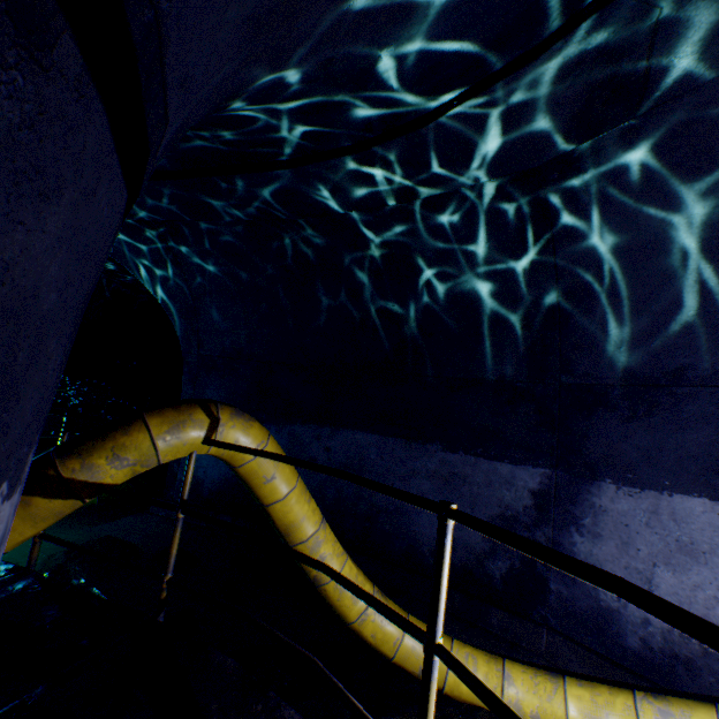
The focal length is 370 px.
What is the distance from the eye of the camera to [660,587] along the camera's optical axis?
3.21 metres

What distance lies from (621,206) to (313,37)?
2.81 m

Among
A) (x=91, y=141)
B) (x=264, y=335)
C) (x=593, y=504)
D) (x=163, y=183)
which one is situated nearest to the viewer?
(x=91, y=141)

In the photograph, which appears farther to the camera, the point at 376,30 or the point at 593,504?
the point at 593,504

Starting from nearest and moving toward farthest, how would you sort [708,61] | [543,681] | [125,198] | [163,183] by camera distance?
[125,198] < [708,61] < [543,681] < [163,183]

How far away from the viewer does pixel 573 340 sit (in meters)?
3.94

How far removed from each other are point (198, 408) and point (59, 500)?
930mm

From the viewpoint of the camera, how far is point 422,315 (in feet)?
16.1

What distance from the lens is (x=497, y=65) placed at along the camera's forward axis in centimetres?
233

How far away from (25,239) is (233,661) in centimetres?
260

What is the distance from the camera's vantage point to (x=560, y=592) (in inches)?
149

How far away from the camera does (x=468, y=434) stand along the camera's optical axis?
15.3ft

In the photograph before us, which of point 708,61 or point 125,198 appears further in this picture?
point 708,61

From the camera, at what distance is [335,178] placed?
11.6 ft

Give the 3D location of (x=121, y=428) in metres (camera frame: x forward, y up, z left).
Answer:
(2.40, -0.45, 1.56)

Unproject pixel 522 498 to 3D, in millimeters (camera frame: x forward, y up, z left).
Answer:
(4186, -1576, -1847)

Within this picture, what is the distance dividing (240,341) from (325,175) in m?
3.52

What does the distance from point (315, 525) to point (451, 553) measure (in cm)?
217

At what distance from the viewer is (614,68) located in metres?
2.16

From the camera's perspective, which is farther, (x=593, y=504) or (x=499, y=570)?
(x=499, y=570)

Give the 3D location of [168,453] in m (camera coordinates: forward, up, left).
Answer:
(2.53, -0.65, 1.32)

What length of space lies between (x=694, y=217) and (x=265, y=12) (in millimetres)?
3345

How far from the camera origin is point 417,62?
222 cm
